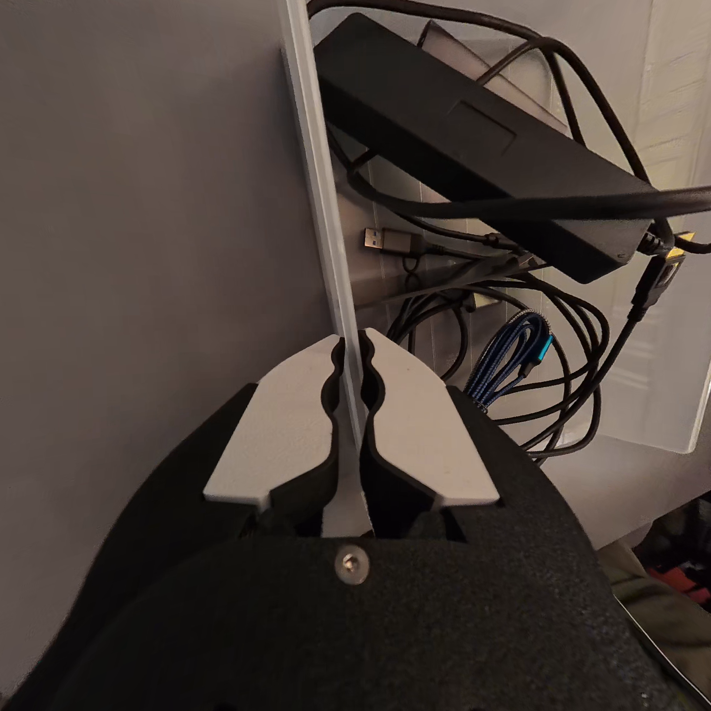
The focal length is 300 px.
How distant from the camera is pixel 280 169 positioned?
0.176 metres

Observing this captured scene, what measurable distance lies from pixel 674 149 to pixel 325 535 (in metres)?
0.417

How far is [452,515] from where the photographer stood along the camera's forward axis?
6.1 cm

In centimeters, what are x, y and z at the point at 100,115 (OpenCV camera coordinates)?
(-12.7, -12.0, 14.9)

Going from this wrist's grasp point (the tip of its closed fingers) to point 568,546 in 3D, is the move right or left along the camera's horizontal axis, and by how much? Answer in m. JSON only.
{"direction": "right", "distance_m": 0.041}

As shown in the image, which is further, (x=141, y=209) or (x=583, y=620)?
(x=141, y=209)

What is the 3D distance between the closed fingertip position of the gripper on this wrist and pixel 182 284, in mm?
114

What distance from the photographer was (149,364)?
7.35 inches

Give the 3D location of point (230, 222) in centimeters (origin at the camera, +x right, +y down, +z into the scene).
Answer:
(-7.4, -7.9, 17.7)

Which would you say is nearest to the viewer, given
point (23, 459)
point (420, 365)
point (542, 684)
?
point (542, 684)

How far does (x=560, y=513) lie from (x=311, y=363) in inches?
3.07

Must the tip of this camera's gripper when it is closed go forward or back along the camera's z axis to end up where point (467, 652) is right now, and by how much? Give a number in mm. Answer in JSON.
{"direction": "back", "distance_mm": 103}

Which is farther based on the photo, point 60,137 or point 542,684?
point 60,137

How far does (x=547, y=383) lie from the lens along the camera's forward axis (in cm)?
24.2

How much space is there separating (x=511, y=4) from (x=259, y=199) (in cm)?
19.7

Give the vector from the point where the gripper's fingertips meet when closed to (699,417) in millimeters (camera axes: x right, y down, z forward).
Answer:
(245, 52, 68)

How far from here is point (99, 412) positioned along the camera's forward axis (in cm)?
18.7

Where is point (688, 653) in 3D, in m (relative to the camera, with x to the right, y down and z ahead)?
(0.420, 0.375, 0.376)

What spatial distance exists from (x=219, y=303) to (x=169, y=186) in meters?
0.067

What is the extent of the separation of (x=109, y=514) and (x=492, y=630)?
261 millimetres

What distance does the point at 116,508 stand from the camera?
206 millimetres

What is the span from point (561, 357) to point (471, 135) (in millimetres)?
182

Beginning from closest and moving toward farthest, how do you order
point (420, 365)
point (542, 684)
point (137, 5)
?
point (542, 684) < point (420, 365) < point (137, 5)

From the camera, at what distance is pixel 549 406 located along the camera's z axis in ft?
0.966

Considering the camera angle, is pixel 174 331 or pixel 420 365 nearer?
pixel 420 365

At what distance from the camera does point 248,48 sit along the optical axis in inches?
6.18

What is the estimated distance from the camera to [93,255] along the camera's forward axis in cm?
16.4
